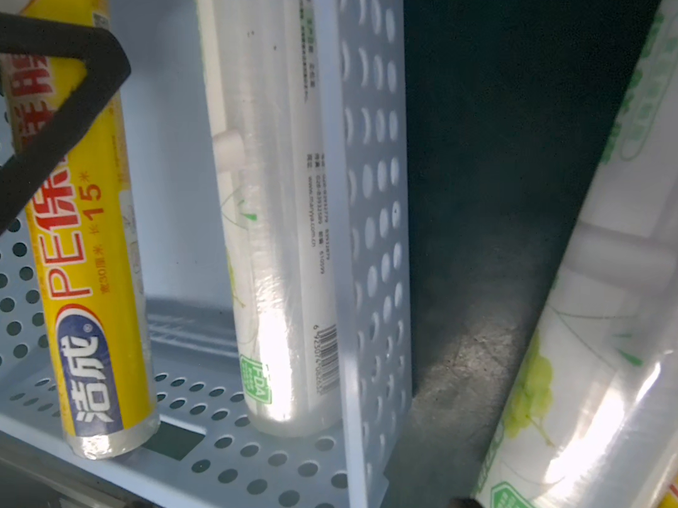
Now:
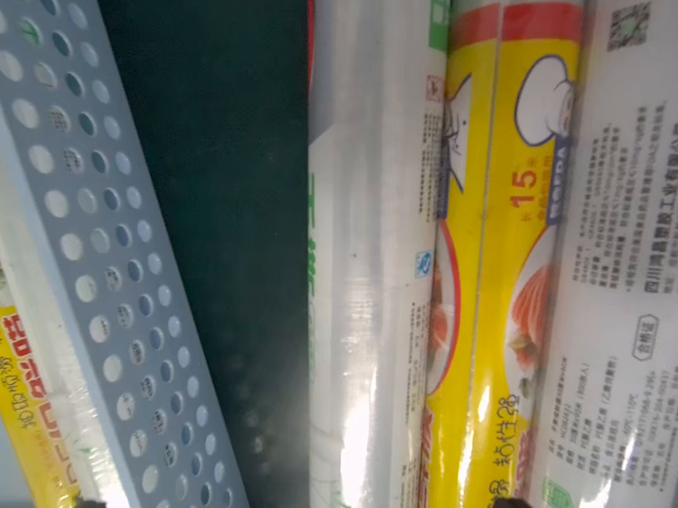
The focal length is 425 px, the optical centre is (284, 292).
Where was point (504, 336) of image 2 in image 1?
out of view
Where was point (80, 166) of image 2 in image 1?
out of view
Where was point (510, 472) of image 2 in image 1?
out of view
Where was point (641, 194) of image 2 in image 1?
out of view
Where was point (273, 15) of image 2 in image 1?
out of view
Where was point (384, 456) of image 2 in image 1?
out of view
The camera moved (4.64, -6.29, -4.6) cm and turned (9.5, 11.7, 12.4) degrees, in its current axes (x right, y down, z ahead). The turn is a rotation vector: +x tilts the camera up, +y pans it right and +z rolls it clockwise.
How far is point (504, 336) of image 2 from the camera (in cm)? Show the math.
Same point in image 1: out of view, so can't triangulate
Estimated depth ~ 14.9 cm
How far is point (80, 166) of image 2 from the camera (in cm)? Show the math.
Same point in image 1: out of view, so can't triangulate
Estimated depth ~ 16.5 cm
